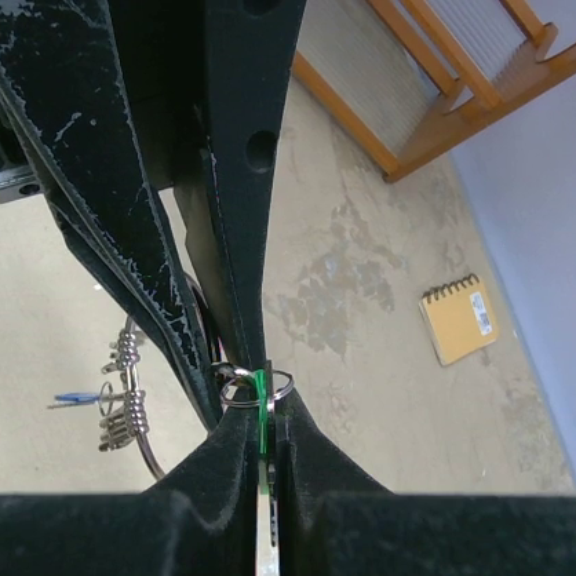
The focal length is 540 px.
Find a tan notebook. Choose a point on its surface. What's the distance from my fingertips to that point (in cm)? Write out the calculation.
Where the fingertips would meet: at (268, 395), depth ~ 15.0 cm
Tan notebook: at (458, 310), depth ~ 62.7 cm
Ahead = object depth - fingertip depth = 62.7 - 15.0 = 47.7 cm
Right of the fingertips ~ 21.7 cm
Down from the fingertips ~ -4.7 cm
Total distance = sqrt(ahead**2 + right**2 + down**2) = sqrt(47.7**2 + 21.7**2 + (-4.7)**2) = 52.6 cm
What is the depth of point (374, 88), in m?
0.632
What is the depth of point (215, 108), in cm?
10.9
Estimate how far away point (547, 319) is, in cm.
68.7
